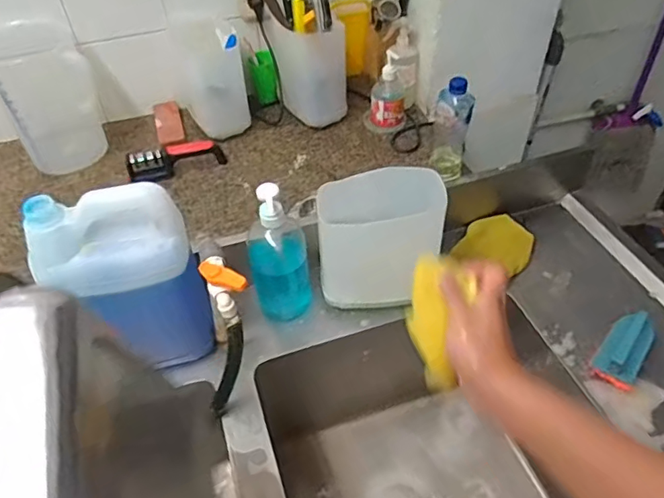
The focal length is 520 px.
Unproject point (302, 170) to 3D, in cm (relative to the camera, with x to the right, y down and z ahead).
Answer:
(-6.3, -16.8, 112.4)

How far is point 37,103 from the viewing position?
1.041 meters

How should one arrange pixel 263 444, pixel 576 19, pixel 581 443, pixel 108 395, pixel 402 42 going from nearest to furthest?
1. pixel 581 443
2. pixel 108 395
3. pixel 263 444
4. pixel 402 42
5. pixel 576 19

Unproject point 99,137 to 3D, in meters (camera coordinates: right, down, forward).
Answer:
(-0.527, -0.252, 1.177)

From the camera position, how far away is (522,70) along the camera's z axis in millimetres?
1252

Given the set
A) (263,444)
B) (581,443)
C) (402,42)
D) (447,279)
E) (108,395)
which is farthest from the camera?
(402,42)

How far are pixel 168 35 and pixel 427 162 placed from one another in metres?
0.649

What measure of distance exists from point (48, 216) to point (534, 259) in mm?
771

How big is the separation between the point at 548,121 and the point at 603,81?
18.5 cm

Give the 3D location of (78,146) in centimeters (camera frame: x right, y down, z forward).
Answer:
(-56.1, -22.7, 114.9)

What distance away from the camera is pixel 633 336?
2.525ft

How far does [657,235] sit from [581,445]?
6.382ft

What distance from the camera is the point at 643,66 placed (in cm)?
158.0

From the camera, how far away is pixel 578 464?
0.430 metres

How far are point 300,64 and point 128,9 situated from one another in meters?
0.388

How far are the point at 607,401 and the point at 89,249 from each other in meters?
0.739

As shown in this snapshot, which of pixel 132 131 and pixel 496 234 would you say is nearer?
pixel 496 234

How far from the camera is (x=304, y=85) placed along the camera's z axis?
1152 mm

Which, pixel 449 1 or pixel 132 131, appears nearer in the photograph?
pixel 449 1

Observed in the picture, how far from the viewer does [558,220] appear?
3.291 ft

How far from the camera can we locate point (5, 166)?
115.5 cm

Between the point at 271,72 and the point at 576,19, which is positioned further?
the point at 576,19

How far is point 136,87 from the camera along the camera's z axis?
1.236 meters
